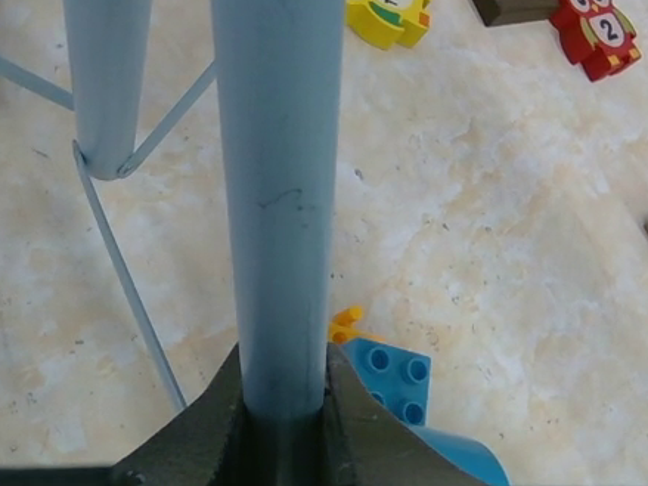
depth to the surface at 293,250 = 7.7cm.
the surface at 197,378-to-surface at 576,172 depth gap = 14.7cm.
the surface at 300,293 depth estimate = 8.2cm.
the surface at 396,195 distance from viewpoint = 34.8cm.
